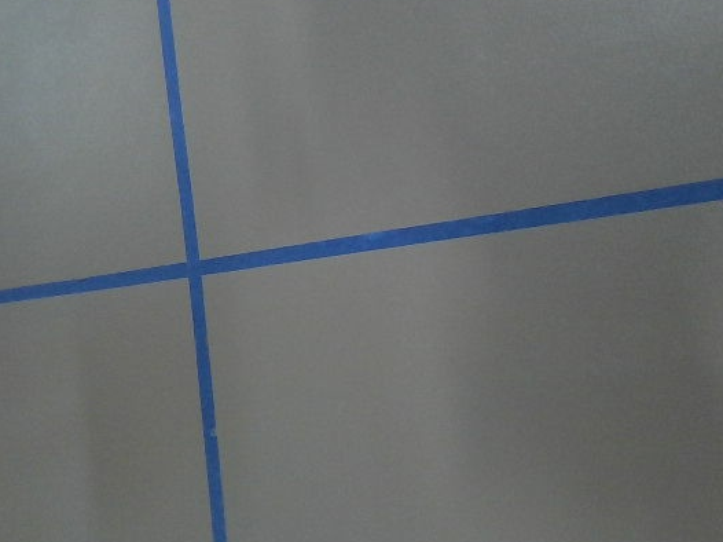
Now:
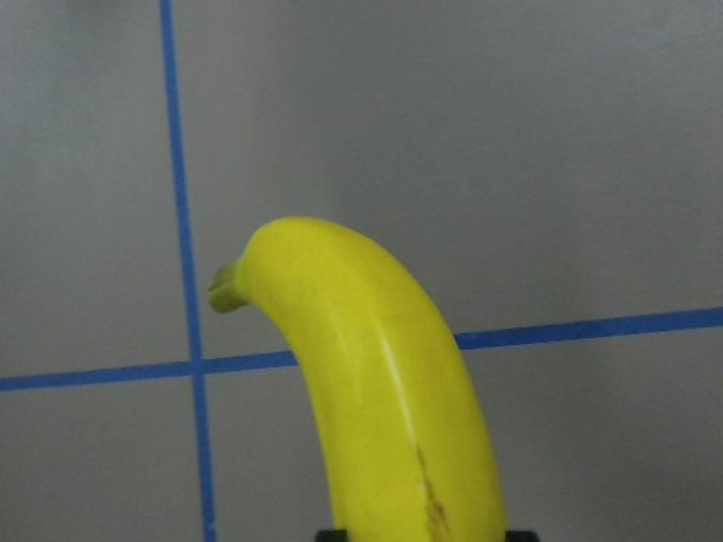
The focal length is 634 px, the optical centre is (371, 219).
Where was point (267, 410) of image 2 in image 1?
[268, 311]
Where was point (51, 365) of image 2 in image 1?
[47, 272]
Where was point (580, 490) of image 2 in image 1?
[609, 385]
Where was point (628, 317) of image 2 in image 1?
[666, 192]
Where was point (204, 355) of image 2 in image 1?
[202, 256]
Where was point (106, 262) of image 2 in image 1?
[98, 162]
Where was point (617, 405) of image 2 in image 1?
[652, 291]
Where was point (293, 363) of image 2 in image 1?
[294, 260]
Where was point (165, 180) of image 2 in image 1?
[156, 71]
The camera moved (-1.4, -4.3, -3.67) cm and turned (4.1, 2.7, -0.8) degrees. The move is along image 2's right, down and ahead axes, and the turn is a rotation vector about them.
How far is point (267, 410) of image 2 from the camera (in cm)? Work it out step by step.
Same point in image 1: (268, 311)
Lens distortion: small
Without the rotation = (268, 311) rotated by (-4.1, -2.7, 0.8) degrees = (234, 357)
Disparity in y = 357 - 410 = -53 px
Pixels from centre = 357 - 219 = 138 px
Depth = (focal length * move down - pixels from centre * move ahead) / disparity = (634 * (-4.3) - 138 * (-3.67)) / (-53) = (-2726.2 - (-506.46)) / (-53) = -2219.74 / (-53) = 41.9 cm
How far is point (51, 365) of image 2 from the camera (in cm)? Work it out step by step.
Same point in image 1: (47, 272)
Lens distortion: small
Without the rotation = (47, 272) rotated by (-4.1, -2.7, 0.8) degrees = (4, 315)
Disparity in y = 315 - 365 = -50 px
Pixels from centre = 315 - 219 = 96 px
Depth = (focal length * move down - pixels from centre * move ahead) / disparity = (634 * (-4.3) - 96 * (-3.67)) / (-50) = (-2726.2 - (-352.32)) / (-50) = -2373.88 / (-50) = 47.5 cm
